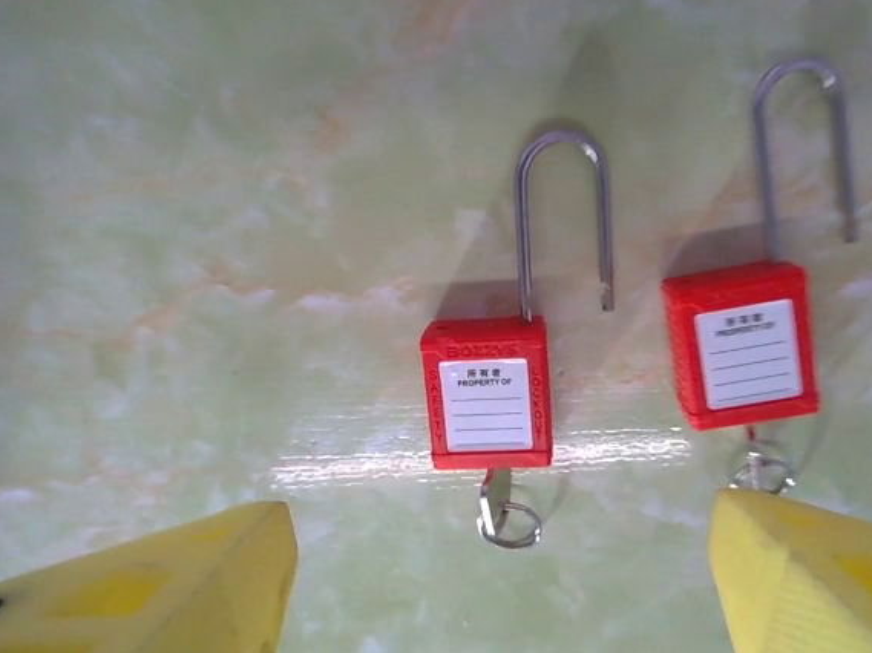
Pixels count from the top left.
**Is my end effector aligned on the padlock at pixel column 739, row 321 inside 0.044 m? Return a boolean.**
False

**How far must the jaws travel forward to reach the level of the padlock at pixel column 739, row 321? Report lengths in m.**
Around 0.08 m.

